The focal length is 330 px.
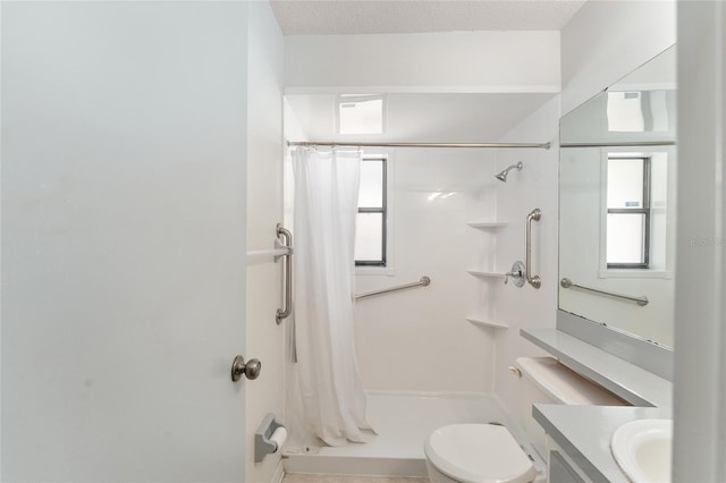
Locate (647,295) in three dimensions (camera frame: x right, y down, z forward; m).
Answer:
(0.99, 0.19, 1.13)

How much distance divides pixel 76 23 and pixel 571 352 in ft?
5.30

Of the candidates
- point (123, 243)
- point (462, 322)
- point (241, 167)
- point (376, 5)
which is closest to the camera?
point (123, 243)

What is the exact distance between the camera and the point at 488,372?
2.54 meters

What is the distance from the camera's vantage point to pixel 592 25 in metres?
1.45

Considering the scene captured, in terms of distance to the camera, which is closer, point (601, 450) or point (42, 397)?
point (42, 397)

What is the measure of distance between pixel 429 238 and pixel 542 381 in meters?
1.47

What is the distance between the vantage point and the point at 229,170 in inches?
26.4

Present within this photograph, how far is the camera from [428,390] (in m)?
2.58

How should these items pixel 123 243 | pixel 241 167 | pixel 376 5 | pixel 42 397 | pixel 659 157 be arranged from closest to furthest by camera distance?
pixel 42 397 → pixel 123 243 → pixel 241 167 → pixel 659 157 → pixel 376 5

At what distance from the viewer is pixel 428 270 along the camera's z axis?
8.55ft

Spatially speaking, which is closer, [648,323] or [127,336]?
[127,336]

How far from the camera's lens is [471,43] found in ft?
5.65

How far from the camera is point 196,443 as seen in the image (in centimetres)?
56

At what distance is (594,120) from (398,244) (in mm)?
1503

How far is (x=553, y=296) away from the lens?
1.69 meters

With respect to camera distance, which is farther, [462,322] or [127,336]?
[462,322]

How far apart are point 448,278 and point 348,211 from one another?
44.3 inches

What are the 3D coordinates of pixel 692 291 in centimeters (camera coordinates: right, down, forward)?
(28, 4, 27)

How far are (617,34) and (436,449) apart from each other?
185 cm

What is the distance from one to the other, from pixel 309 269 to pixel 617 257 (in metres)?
1.44

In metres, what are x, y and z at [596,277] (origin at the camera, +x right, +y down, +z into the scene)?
(1.00, 0.15, 1.39)

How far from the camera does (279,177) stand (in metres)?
1.73
